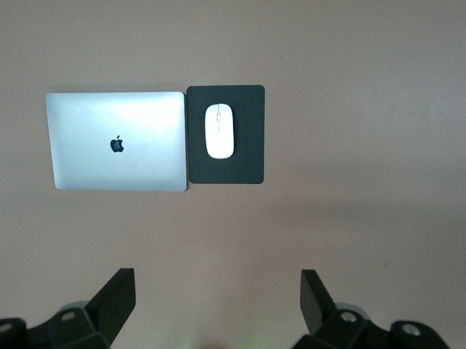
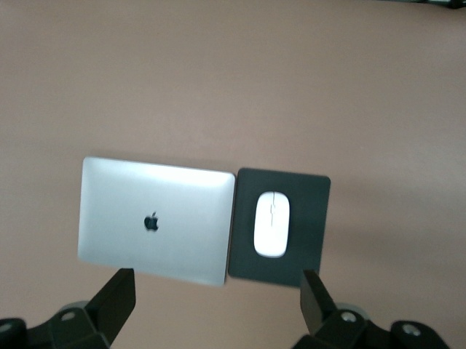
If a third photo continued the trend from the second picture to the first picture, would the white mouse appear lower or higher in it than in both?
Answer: higher
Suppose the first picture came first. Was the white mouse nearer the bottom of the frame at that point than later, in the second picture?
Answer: no
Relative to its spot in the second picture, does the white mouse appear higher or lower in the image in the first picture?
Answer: higher
